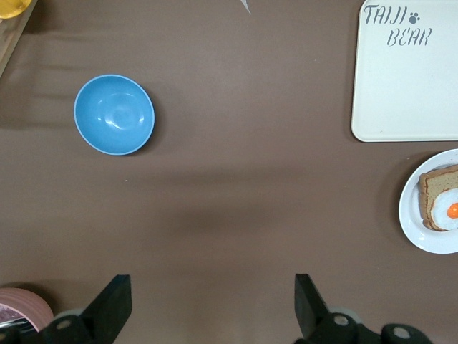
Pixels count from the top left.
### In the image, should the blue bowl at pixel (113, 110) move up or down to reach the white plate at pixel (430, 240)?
down

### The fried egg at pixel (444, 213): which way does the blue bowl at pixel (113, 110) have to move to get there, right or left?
right

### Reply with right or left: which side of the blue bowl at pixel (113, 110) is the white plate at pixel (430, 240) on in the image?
right

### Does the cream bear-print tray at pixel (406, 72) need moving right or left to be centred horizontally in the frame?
left

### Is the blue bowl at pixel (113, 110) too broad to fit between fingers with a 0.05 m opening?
yes

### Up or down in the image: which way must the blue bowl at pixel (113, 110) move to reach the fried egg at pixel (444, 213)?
down

